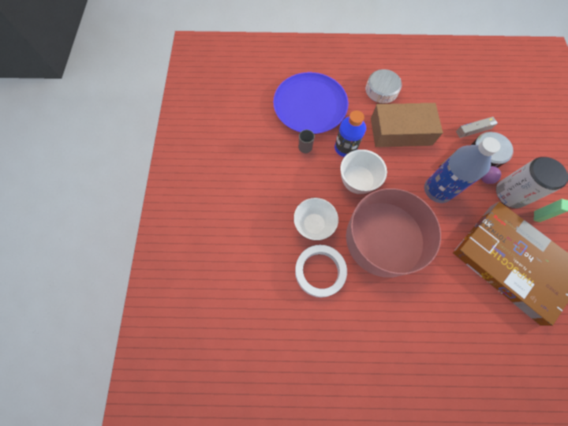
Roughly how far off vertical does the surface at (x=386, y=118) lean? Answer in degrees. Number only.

90

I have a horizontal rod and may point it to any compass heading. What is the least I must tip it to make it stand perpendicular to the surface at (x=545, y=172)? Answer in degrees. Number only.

90

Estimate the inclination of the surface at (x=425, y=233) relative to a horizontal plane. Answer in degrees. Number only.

85

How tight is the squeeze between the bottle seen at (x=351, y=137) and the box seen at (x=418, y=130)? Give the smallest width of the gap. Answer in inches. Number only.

1.7

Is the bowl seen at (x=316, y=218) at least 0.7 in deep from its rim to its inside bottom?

Yes

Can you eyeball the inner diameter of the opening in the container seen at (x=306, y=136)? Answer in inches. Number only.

1.3

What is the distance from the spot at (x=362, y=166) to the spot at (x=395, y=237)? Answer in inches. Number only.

7.2

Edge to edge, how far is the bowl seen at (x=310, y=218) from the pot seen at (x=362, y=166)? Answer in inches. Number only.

2.3

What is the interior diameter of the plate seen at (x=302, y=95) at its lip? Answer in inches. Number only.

7.2

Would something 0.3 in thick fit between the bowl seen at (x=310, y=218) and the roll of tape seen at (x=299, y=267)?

Yes

